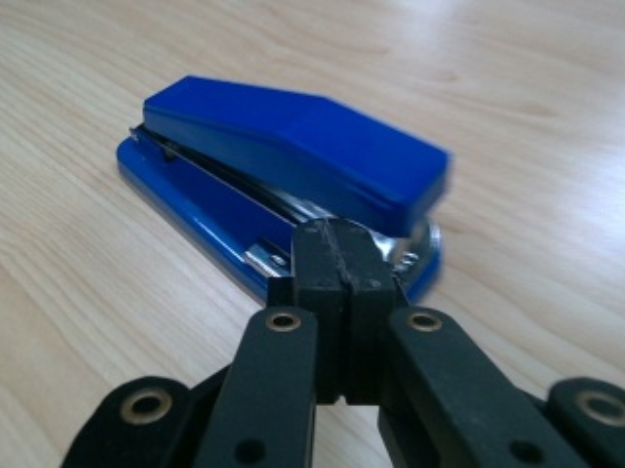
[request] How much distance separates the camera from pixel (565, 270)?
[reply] 153 millimeters
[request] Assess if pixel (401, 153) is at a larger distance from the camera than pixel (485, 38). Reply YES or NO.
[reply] NO
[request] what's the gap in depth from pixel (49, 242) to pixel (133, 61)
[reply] 79 millimeters
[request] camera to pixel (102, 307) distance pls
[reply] 141 millimeters
